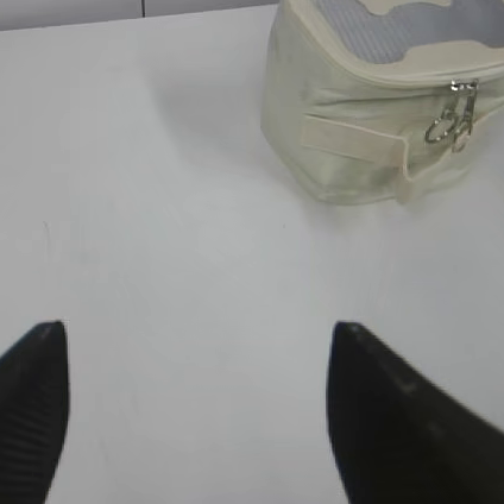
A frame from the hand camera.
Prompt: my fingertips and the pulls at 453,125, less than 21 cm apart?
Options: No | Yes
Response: No

